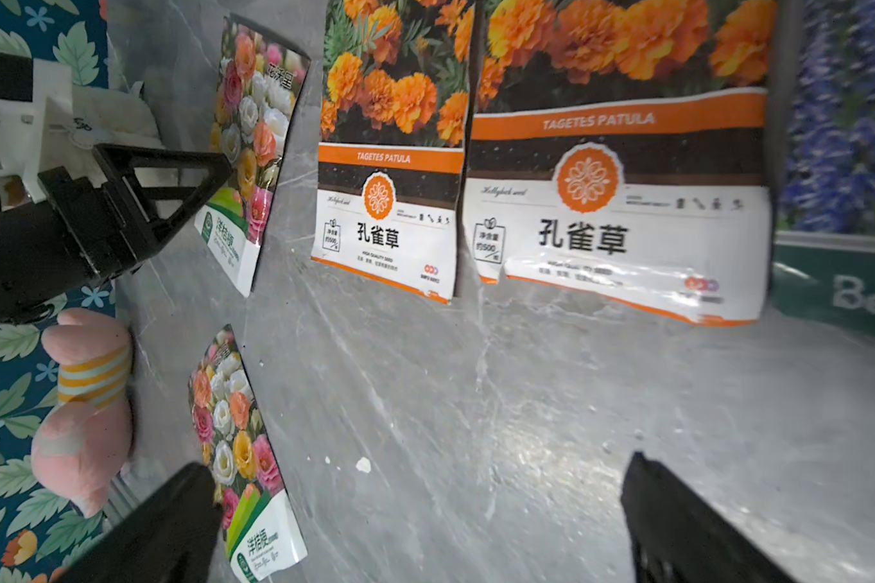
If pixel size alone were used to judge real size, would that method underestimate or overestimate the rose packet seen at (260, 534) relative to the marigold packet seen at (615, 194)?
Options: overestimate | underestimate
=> underestimate
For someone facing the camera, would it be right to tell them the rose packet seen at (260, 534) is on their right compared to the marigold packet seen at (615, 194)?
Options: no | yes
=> yes
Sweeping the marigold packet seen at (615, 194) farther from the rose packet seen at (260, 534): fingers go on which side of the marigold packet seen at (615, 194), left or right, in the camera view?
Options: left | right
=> left
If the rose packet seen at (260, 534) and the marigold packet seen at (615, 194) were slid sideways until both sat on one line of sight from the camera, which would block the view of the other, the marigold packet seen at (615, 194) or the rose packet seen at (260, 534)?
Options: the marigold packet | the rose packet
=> the marigold packet
